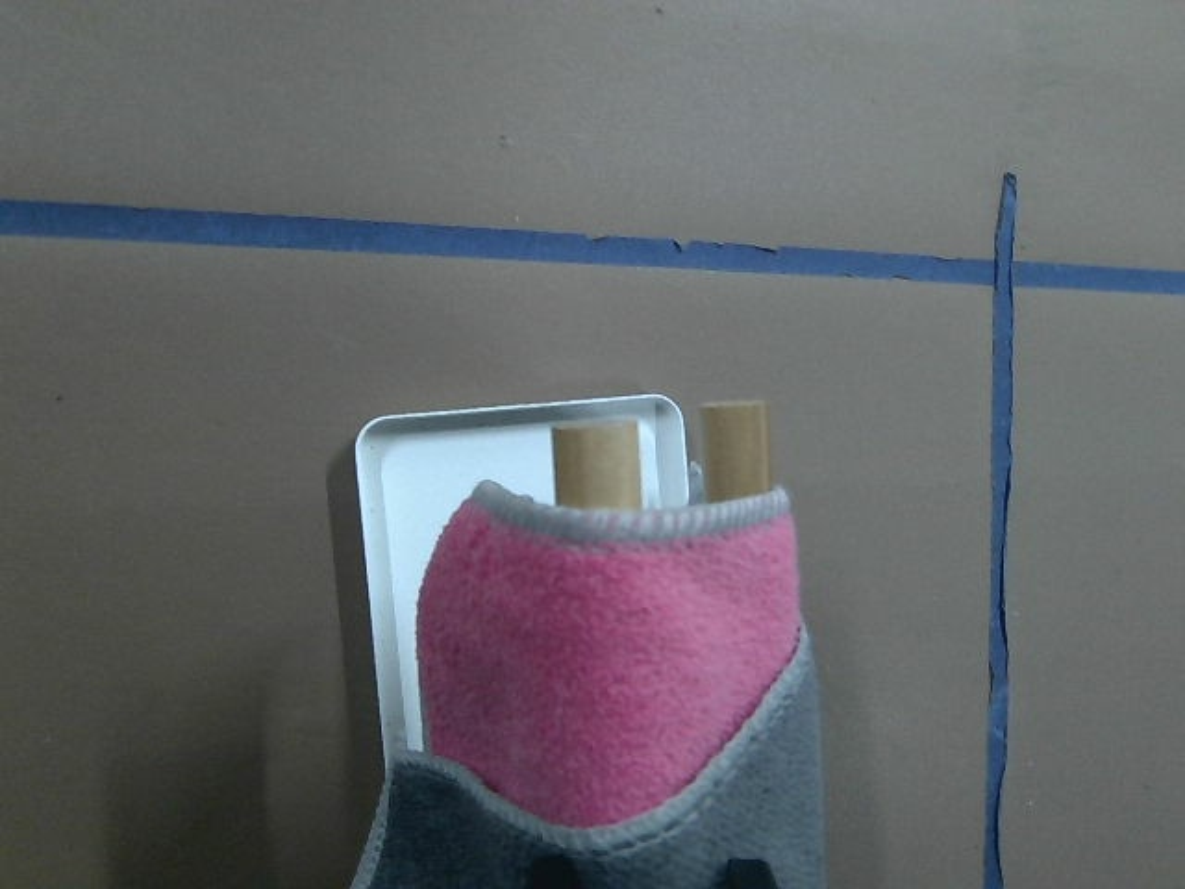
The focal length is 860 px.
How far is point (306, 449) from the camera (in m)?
0.261
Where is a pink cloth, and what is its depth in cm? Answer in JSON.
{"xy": [589, 667], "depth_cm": 15.2}
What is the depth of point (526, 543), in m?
0.156
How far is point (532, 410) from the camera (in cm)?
27.8
